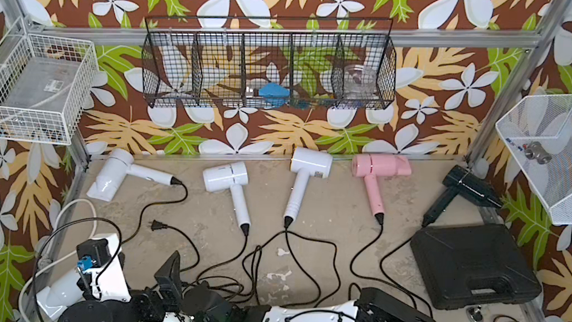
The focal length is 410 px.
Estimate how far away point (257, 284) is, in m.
0.965
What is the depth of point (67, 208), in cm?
113.8
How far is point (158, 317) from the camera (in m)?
0.563
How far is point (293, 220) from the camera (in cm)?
107.1
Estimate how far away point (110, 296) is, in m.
0.535
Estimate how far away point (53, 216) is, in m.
1.119
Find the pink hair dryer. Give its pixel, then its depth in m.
(368, 166), 1.135 m
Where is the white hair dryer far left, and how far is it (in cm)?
(118, 164), 114.6 cm
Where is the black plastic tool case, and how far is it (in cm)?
(460, 267), 93.5 cm
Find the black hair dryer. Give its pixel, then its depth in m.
(463, 181), 1.109 m
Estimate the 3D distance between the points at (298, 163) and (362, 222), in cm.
23.6
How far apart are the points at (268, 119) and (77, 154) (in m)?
0.585
